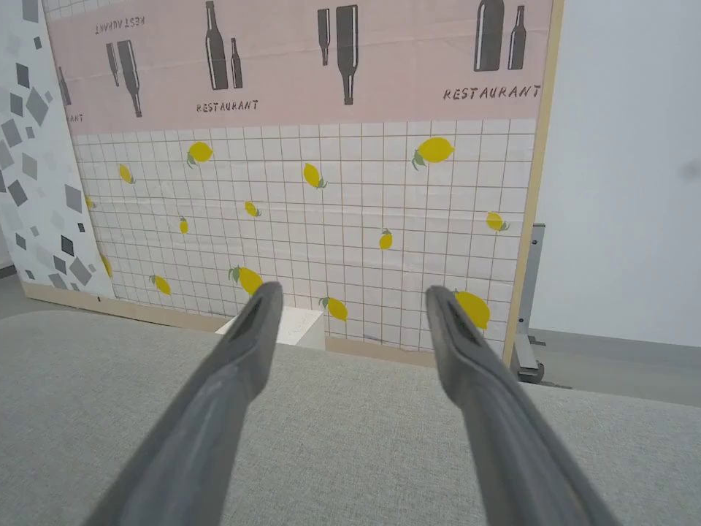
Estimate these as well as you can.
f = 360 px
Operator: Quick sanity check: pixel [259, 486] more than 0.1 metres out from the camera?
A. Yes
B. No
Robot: A. Yes
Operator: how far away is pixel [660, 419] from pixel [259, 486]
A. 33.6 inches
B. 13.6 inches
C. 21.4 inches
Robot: B. 13.6 inches
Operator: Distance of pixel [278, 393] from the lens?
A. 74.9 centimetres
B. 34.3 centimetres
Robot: B. 34.3 centimetres
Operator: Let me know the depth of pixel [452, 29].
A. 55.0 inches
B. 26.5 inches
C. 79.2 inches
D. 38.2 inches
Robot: B. 26.5 inches
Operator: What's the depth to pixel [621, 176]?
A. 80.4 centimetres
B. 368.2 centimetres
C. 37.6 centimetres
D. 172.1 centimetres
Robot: A. 80.4 centimetres
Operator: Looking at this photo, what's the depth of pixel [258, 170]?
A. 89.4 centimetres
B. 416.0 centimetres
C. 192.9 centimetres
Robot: A. 89.4 centimetres
